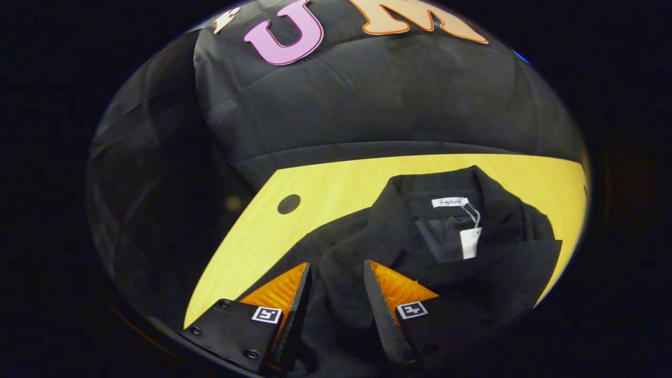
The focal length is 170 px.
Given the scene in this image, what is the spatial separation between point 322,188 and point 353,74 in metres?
0.330

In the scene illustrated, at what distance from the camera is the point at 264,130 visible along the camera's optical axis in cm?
51.4

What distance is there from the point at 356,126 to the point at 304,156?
0.212 meters

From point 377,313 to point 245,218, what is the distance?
32.0cm

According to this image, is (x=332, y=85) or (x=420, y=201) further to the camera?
(x=332, y=85)

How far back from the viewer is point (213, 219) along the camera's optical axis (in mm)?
612

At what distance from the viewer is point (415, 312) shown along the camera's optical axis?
5.8cm

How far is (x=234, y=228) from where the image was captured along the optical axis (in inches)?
12.26

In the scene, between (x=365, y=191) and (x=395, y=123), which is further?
(x=395, y=123)

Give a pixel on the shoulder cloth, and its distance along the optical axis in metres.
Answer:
[341, 252], 0.186 metres

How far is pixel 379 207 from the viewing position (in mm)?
219

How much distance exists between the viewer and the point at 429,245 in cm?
16.5

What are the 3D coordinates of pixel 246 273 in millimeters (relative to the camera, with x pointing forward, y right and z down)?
(216, -129, 116)

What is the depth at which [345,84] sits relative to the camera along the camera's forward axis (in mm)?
332

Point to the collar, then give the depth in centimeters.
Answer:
(446, 184), 20.6 centimeters

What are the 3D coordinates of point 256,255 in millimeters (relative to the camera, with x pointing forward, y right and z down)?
(237, -116, 87)

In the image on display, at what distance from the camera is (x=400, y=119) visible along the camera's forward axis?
35.3 centimetres

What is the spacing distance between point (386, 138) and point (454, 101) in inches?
8.71

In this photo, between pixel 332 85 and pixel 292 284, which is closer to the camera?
pixel 292 284
